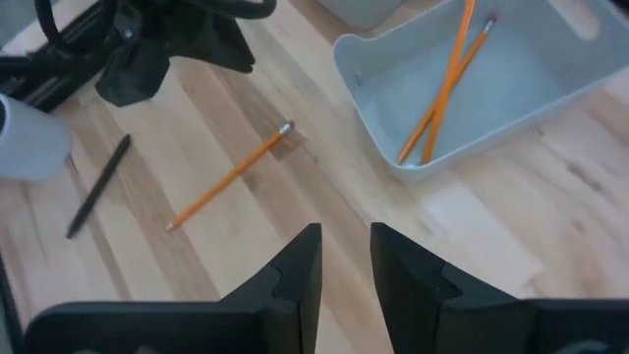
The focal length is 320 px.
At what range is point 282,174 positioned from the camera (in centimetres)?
34.7

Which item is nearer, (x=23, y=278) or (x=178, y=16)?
(x=178, y=16)

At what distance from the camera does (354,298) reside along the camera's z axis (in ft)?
0.983

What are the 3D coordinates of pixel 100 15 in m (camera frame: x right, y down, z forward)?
(-0.308, -0.233, 0.452)

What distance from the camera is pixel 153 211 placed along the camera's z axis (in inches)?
14.72

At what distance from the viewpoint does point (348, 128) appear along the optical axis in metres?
0.343

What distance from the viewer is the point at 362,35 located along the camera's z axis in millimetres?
367

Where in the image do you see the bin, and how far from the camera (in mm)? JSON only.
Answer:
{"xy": [486, 90], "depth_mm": 316}

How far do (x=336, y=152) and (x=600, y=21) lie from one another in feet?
0.774

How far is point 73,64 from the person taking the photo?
1.393 feet

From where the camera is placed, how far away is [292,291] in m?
0.062

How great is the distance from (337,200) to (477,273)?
143 mm

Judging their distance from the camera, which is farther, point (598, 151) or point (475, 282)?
point (598, 151)

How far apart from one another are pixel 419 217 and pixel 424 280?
0.818ft

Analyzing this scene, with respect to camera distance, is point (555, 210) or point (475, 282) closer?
point (475, 282)

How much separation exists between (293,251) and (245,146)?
0.299 meters

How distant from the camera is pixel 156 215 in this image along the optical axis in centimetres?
37.2

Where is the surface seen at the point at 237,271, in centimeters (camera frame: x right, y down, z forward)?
(-8.2, 9.7, 33.2)
